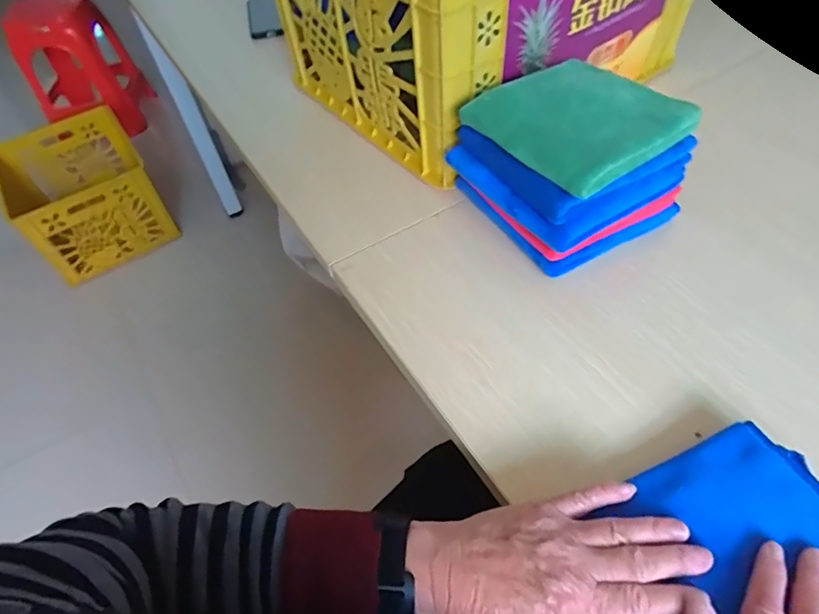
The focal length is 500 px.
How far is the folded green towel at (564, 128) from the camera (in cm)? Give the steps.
Endpoints: (458, 111), (700, 119)
Physical span ≈ 23.3 cm
Span in pixels = √((700 − 458)² + (119 − 111)²) = 242 px
Distance = focal length × physical span / span in pixels = 500 × 23.3 / 242 = 48.1 cm
